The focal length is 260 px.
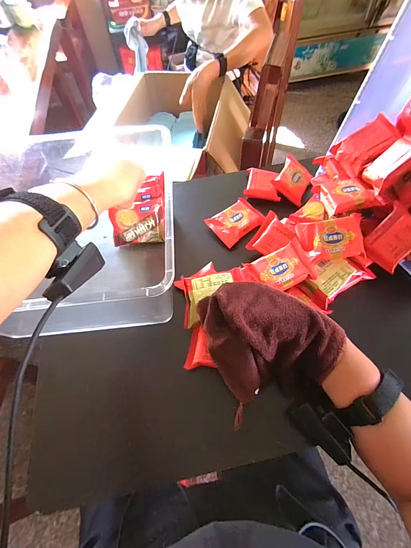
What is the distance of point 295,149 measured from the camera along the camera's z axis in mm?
2129

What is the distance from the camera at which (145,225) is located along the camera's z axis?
0.46 m

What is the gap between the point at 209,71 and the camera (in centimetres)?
84.4

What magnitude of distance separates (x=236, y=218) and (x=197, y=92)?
24.60 inches

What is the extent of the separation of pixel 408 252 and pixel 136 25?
4.661 feet

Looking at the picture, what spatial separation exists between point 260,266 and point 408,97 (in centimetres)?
38.1

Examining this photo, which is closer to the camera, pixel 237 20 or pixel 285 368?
pixel 285 368

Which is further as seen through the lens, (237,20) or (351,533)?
(237,20)

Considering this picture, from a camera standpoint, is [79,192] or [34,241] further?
[79,192]

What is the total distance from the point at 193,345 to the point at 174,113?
1069 millimetres

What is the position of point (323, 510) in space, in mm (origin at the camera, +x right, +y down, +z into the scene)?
(188, 375, 416)

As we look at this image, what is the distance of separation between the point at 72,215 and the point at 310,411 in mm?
327

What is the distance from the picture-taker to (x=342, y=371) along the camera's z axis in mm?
294

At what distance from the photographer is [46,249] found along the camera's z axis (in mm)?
224

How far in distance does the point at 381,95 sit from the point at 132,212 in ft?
1.50

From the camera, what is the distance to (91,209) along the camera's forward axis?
0.27 meters

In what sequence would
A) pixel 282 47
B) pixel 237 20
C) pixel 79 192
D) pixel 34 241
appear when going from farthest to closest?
pixel 282 47
pixel 237 20
pixel 79 192
pixel 34 241

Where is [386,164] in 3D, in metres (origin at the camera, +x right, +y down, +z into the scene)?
(0.278, -0.169, 0.403)

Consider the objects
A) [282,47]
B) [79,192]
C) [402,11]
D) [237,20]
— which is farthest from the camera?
[282,47]

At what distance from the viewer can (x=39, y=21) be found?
1.31 m

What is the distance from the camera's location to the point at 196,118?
0.89 metres

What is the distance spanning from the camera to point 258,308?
11.05 inches

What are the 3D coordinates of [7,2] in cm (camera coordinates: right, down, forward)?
(-94.9, -129.9, 125.4)
